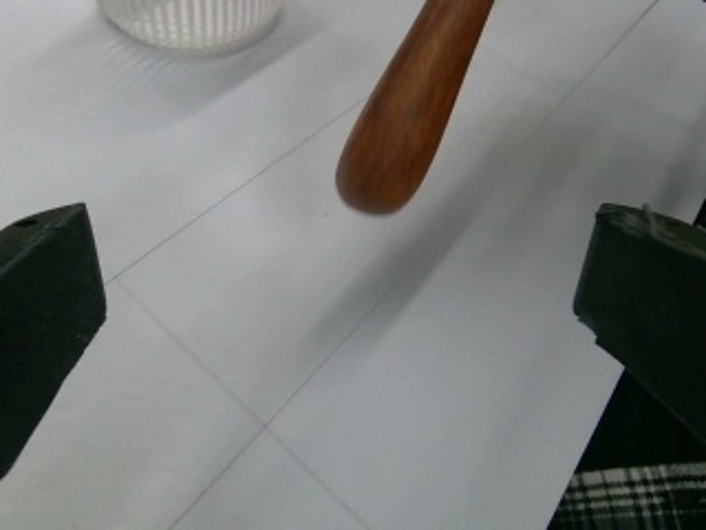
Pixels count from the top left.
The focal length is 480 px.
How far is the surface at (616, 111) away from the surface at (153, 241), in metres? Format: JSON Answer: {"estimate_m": 0.330}
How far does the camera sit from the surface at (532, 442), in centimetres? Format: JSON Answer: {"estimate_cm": 21.4}
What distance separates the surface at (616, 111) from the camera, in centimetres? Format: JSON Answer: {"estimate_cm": 35.9}
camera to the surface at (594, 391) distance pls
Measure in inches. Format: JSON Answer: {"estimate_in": 9.3}
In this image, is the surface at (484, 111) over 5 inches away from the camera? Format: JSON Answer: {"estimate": true}
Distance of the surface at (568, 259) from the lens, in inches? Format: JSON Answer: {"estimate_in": 10.8}
